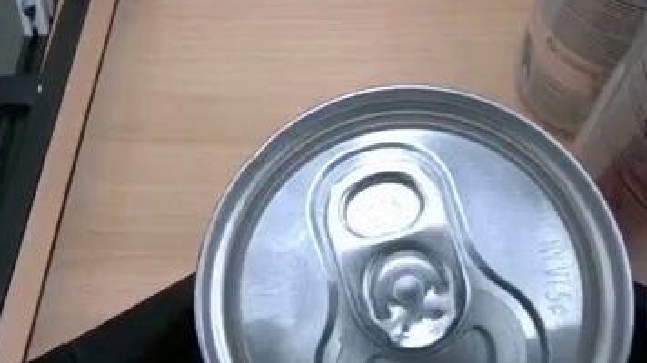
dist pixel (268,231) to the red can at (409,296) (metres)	0.02
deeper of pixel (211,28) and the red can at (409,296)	pixel (211,28)
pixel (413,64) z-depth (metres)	0.26
